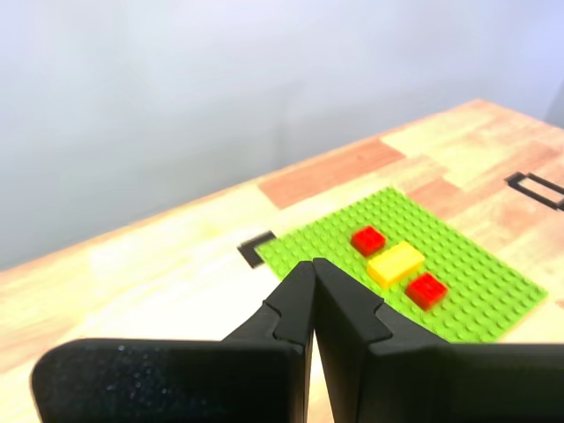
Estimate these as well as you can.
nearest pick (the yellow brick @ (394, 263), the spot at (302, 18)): the yellow brick @ (394, 263)
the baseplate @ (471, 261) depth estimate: 17.5 in
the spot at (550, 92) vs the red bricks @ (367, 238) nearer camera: the red bricks @ (367, 238)
